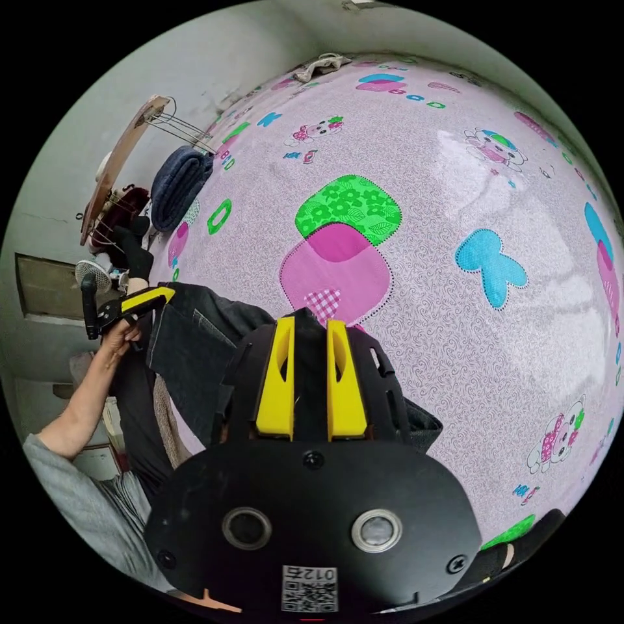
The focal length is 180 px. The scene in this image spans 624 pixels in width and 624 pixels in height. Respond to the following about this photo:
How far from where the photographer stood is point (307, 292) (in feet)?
0.701

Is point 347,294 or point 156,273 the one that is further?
point 156,273

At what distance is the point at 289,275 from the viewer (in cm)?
22.6

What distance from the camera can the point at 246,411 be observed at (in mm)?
62

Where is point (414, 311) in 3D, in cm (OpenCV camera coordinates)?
(9.9, -0.7, 16.3)

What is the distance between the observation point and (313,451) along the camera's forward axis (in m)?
0.047

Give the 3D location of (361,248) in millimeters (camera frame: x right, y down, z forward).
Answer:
(54, -78, 191)

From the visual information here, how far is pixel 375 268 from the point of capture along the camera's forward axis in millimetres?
182

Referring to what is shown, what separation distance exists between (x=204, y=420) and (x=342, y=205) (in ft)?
1.255

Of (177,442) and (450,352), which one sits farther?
(177,442)

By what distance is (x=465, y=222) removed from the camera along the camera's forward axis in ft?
0.469

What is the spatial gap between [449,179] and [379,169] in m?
0.094

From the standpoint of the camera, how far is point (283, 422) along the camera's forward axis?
60 millimetres

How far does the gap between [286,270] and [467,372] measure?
0.234 meters

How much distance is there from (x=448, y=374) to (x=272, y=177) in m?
0.391

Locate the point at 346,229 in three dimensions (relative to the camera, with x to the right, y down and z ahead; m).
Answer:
(0.040, -0.106, 0.201)

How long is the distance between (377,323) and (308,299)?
0.083 m

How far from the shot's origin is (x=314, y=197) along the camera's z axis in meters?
0.225

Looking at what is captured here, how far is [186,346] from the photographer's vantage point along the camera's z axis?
10.93 inches

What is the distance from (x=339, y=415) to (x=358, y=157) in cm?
31.4

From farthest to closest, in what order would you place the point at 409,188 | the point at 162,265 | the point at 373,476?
1. the point at 162,265
2. the point at 409,188
3. the point at 373,476

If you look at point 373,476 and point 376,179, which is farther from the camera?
point 376,179

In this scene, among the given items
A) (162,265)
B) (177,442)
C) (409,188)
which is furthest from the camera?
(162,265)
